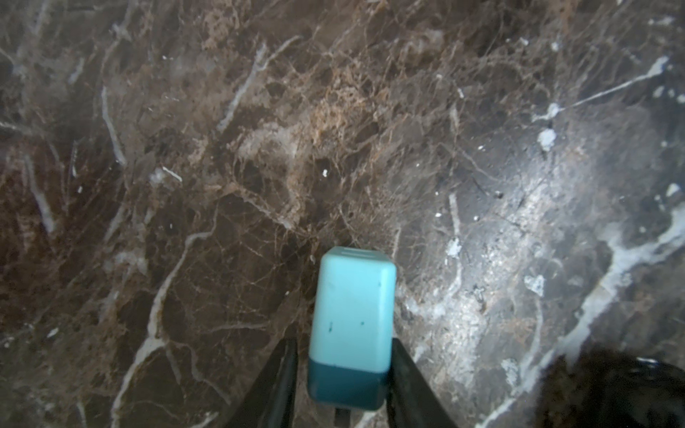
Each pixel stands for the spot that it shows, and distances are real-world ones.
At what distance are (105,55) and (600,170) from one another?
10.04 inches

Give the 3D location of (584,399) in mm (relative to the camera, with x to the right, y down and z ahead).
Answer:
(111, 79, 108)

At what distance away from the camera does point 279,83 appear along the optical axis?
0.122 meters

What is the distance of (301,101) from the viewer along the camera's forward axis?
0.121m

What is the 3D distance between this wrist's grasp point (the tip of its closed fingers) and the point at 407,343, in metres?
0.039

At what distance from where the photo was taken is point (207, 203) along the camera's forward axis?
0.124m

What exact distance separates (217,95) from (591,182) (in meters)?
0.185

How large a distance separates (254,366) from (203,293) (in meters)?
0.043

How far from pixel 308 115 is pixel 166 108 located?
7.6cm

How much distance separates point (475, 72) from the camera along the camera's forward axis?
11.5cm

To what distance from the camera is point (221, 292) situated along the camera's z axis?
0.401 ft

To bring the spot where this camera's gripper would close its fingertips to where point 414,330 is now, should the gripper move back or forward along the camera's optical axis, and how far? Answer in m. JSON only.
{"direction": "forward", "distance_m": 0.020}

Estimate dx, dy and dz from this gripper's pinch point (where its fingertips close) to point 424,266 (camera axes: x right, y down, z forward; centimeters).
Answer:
(4.0, -2.6, 2.0)

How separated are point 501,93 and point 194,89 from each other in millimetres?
153

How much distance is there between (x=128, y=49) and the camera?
0.129 meters

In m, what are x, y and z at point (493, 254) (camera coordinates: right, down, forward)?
(0.072, 0.018, 0.113)

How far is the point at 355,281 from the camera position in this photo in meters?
0.079

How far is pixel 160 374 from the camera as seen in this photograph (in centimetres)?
12.4

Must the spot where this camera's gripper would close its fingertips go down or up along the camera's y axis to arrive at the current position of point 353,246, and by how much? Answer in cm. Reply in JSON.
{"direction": "up", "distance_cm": 3.5}

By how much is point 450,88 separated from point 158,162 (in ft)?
0.500

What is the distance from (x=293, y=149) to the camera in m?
0.121

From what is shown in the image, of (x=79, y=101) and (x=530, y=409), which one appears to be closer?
(x=530, y=409)

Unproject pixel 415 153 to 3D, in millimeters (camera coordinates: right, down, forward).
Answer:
(36, -27, 116)
